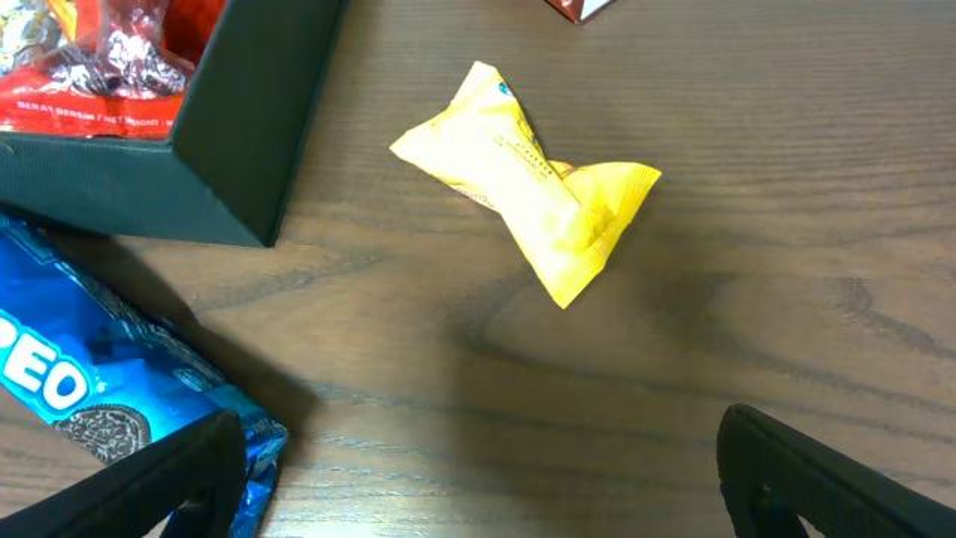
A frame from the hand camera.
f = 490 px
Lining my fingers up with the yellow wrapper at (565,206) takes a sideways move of 0.035 metres right.
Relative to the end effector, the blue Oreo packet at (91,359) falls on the left.
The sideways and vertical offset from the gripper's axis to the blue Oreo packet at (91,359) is 0.134 metres left and 0.028 metres down.
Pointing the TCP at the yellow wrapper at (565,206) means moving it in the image up.
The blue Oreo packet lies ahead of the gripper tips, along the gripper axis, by 0.067 metres.
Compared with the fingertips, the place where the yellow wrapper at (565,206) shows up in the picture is higher.
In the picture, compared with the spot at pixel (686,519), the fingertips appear higher.
